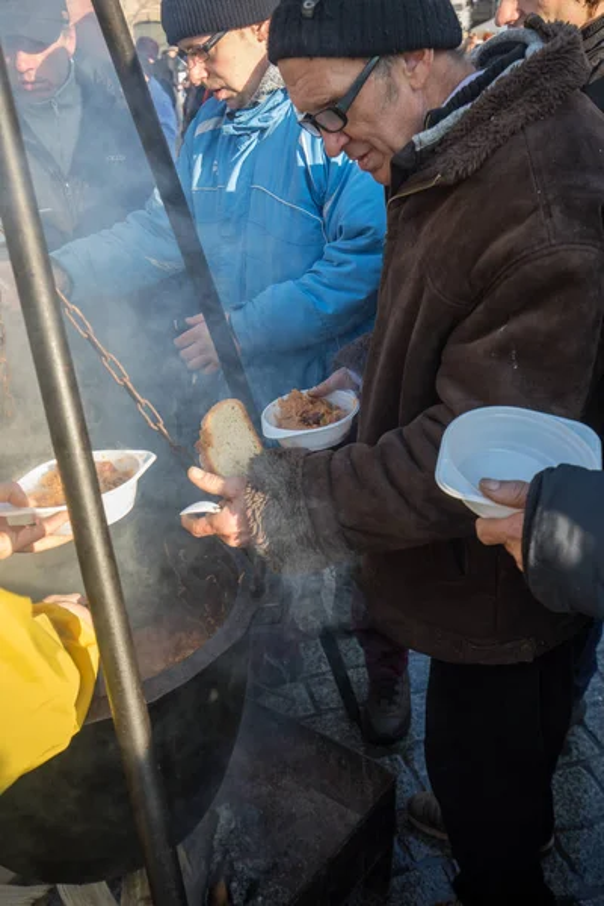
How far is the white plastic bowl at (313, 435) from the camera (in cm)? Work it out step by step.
Endpoints: (260, 421), (359, 407)
Real size ≈ 31.2 cm
Size in pixels = √((359 - 260)² + (421 - 407)²) = 100 px
Focal length ≈ 740 px
Depth = focal length · real size / size in pixels = 740 · 31.2 / 100 = 230.9 cm
